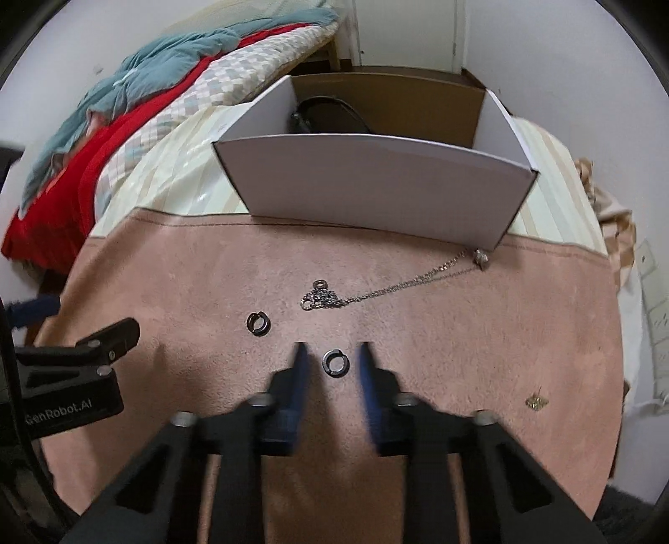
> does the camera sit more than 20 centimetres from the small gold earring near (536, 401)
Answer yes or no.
No
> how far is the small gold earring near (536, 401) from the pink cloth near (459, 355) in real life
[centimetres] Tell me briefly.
Looks like 6.0 centimetres.
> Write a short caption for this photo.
A robot gripper reaches toward small pieces of jewelry laid out in front of an open box.
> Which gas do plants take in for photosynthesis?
Carbon dioxide
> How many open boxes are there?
There is one open box.
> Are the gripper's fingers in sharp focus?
No, the gripper's fingers look blurry.
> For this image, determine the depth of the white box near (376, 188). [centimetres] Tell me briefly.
Approximately 13.2 centimetres.
